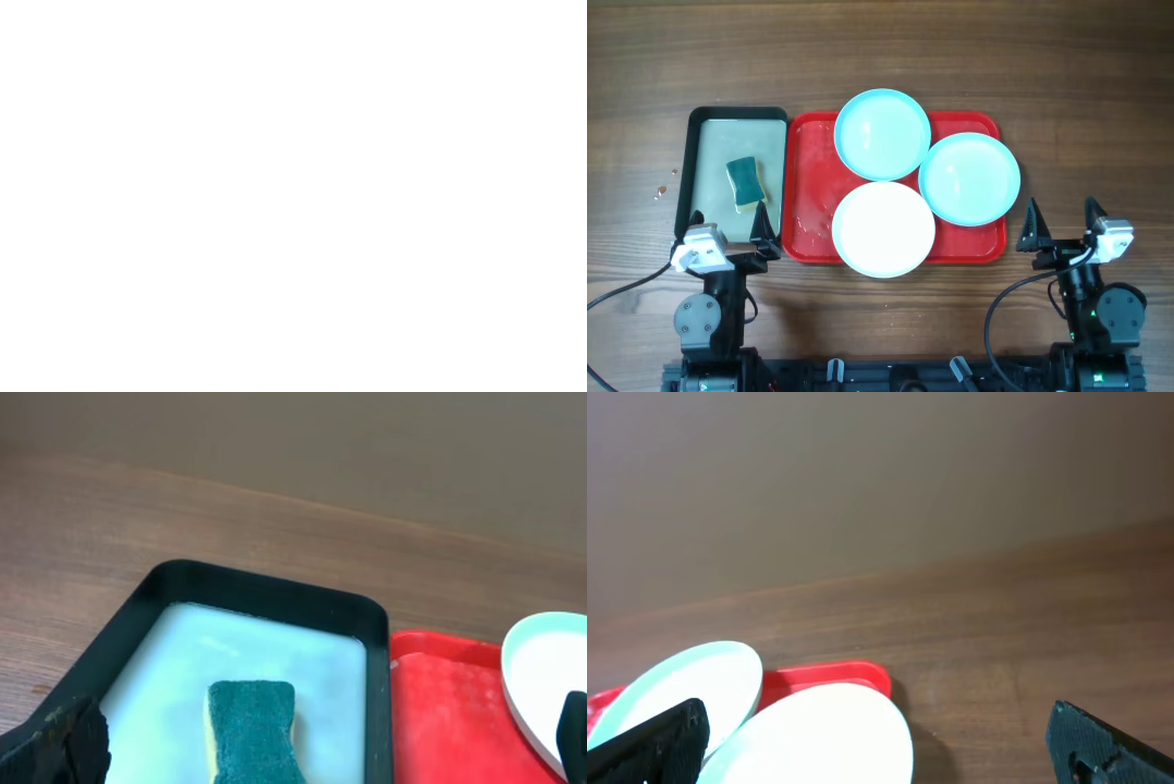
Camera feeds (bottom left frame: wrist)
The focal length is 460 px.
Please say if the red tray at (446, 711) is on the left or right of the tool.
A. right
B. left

A. right

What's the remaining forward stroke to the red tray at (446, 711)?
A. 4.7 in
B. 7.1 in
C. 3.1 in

B. 7.1 in

